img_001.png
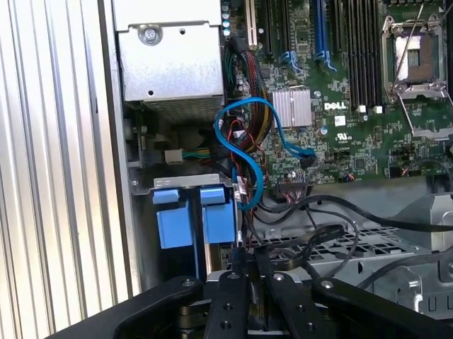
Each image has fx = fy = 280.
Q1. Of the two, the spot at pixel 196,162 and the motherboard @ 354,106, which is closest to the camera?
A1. Going with the spot at pixel 196,162.

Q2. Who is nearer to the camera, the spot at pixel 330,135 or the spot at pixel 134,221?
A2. The spot at pixel 134,221 is the nearer one.

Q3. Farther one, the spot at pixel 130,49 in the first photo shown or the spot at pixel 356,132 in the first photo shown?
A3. The spot at pixel 356,132 in the first photo shown, I'd say.

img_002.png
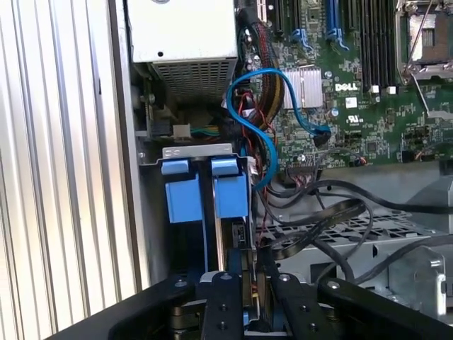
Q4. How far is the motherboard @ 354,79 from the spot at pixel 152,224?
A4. 275 mm or so.

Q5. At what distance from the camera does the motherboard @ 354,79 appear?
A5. Approximately 320 mm.

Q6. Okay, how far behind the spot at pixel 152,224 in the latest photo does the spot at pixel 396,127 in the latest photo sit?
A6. About 130 mm further away.

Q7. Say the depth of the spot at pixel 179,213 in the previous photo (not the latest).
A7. Roughly 191 mm.

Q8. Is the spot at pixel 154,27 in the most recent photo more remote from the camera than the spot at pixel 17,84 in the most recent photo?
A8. no

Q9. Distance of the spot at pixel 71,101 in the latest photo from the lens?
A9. It's roughly 316 mm from the lens.

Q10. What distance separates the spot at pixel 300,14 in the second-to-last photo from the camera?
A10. Roughly 320 mm from the viewpoint.

